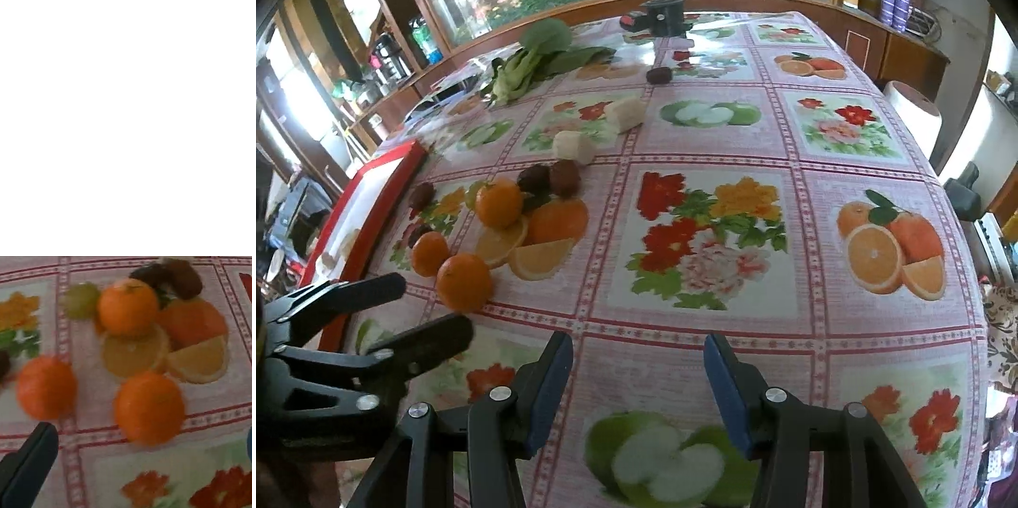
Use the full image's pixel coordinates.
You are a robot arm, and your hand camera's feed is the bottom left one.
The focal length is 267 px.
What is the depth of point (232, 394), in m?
0.157
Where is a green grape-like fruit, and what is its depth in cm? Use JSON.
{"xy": [79, 300], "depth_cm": 15.5}
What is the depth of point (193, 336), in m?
0.173
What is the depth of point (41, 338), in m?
0.159
